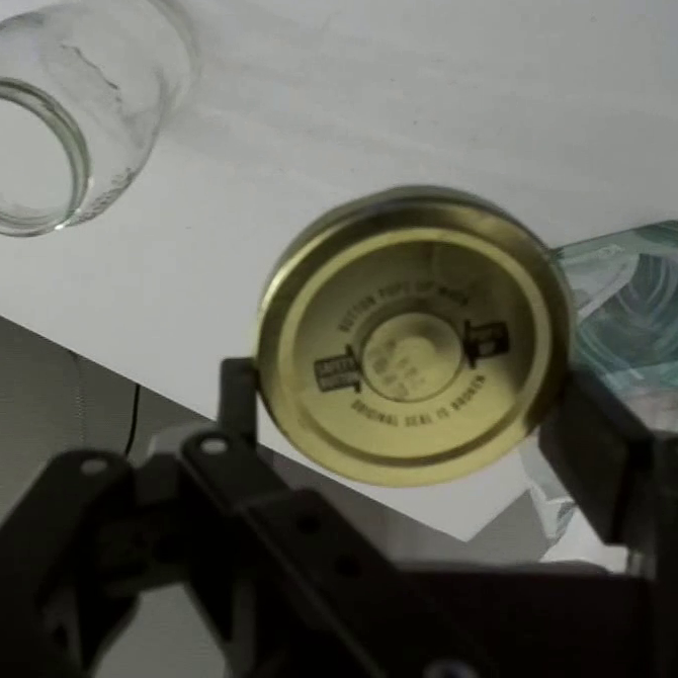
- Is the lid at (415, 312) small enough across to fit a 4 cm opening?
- no
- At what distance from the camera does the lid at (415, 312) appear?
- 14.7 cm
